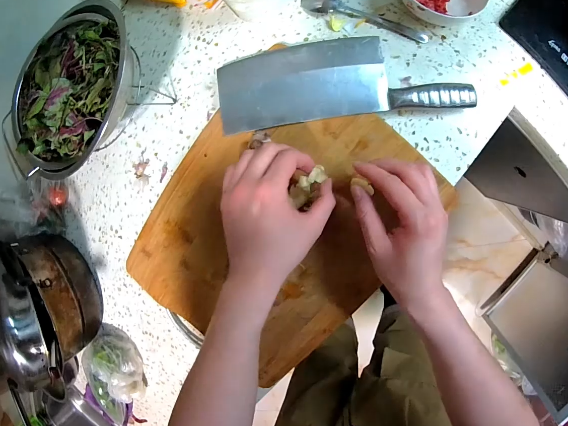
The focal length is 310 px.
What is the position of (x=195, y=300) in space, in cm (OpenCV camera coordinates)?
(-13.0, 12.2, 41.9)

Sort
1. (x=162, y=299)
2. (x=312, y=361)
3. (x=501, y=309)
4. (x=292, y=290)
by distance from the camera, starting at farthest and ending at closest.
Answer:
(x=501, y=309) → (x=312, y=361) → (x=162, y=299) → (x=292, y=290)

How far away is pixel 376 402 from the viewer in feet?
1.571

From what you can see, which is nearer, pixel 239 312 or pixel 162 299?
pixel 239 312

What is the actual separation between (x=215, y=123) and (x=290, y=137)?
3.92 inches

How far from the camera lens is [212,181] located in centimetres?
38.3

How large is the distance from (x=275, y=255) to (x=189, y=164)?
0.619ft

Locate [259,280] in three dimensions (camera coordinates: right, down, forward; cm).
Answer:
(-2.3, 6.0, 27.7)

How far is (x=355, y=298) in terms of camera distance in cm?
36.3

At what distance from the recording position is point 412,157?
32.4cm

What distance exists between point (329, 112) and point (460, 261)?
1032 mm

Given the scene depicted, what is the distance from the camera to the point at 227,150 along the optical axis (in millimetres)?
370

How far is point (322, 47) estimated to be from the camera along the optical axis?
0.328 meters

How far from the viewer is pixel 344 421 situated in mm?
448

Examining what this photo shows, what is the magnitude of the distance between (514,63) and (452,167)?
0.180 metres

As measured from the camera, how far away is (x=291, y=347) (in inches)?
15.78

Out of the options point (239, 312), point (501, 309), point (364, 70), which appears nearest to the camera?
point (239, 312)

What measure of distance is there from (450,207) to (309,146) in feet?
0.593

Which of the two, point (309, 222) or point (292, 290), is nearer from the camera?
point (309, 222)

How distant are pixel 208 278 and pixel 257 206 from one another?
0.617 feet

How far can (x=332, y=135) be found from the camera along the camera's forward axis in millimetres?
346

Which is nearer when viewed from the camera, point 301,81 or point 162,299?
point 301,81

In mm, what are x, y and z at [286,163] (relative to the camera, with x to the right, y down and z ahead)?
(2, -45, 280)
